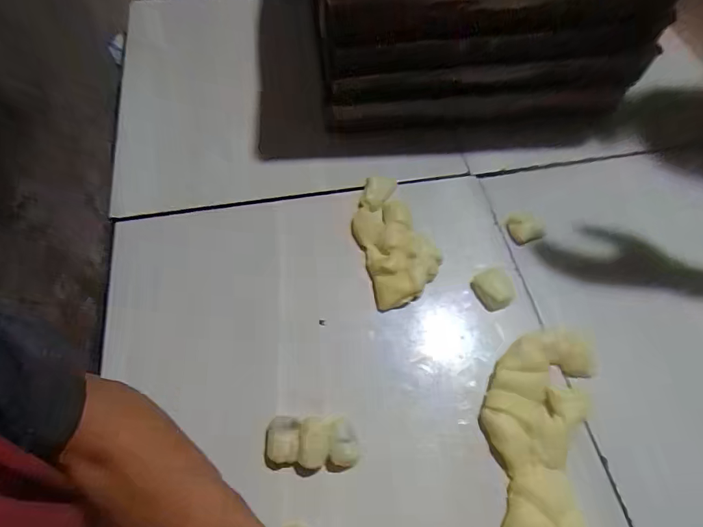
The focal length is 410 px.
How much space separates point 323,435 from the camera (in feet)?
1.284

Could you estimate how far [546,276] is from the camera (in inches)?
20.72

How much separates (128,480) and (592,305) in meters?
0.519

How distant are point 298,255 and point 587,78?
496mm

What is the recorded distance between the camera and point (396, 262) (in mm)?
489

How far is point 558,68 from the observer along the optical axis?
57.3 centimetres

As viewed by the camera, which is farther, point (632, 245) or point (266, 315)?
point (266, 315)

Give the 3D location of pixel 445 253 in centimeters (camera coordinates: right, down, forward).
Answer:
(12.7, -1.4, 55.0)

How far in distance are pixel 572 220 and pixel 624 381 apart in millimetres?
225

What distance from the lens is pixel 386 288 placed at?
47.5 centimetres

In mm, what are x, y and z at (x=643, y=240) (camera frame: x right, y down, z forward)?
(383, -30, 534)

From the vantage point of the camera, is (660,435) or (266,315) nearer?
(660,435)

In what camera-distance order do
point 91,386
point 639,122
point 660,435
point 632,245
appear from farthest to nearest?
point 639,122 → point 632,245 → point 660,435 → point 91,386

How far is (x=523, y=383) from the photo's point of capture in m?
0.433

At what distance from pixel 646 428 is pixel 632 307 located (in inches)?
5.50

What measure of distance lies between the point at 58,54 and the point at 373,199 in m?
0.355

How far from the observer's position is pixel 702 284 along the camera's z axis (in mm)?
509

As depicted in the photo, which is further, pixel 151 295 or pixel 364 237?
pixel 151 295

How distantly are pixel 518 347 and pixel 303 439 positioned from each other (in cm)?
24.9

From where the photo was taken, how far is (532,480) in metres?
0.388

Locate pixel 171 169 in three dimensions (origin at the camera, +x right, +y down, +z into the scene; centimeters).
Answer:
(-21.4, -11.1, 48.2)

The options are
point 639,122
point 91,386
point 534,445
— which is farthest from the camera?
point 639,122

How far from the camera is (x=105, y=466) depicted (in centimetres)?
28.9
